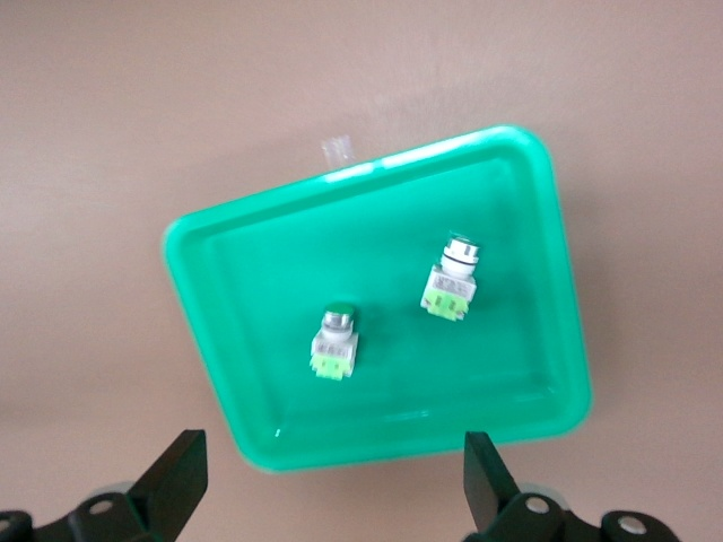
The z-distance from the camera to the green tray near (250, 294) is 0.428 m.
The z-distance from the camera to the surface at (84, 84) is 0.395 m.
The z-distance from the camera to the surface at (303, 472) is 0.481 m.
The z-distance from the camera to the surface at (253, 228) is 0.407 m.
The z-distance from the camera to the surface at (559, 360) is 0.374 m.
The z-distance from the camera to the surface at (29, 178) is 0.432 m.
